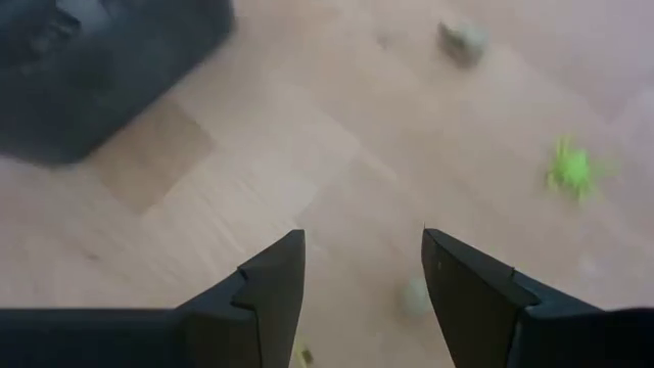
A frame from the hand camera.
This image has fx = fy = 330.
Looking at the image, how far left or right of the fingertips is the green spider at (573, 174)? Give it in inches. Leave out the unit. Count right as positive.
4.2
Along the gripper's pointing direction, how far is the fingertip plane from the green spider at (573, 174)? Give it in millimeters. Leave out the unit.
55
